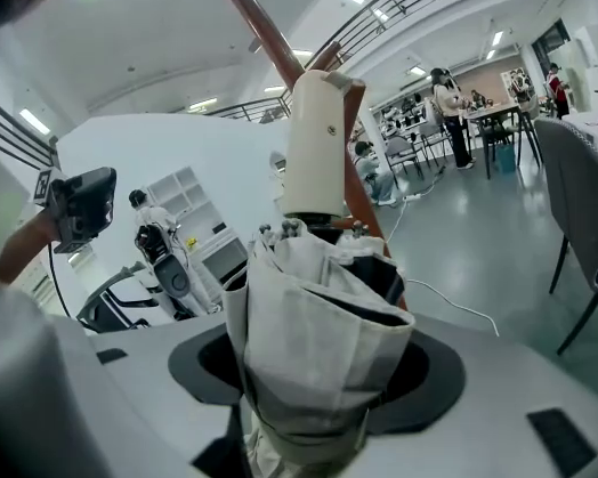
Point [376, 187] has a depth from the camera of 2.12 m.
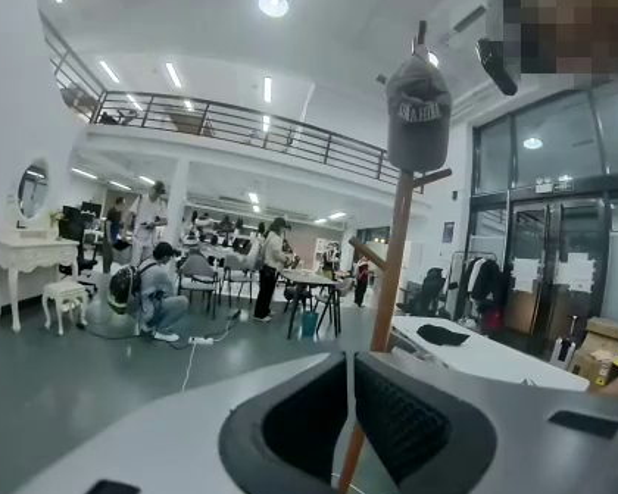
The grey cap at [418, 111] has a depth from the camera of 0.27 m.
